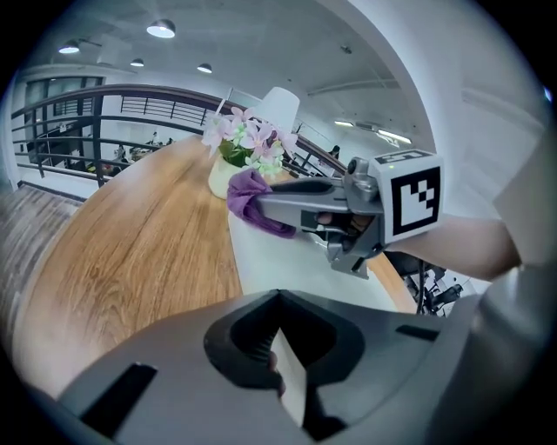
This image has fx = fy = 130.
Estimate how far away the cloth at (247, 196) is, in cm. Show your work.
Actual size: about 8.7 cm
Endpoints: (235, 175), (270, 233)
Size in pixels = sqrt((270 - 235)^2 + (233 - 175)^2) = 68 px
Distance = focal length * actual size / size in pixels = 130 * 8.7 / 68 = 16.6 cm
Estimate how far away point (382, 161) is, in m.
0.093
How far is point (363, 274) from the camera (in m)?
0.167
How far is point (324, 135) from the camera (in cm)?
470.8
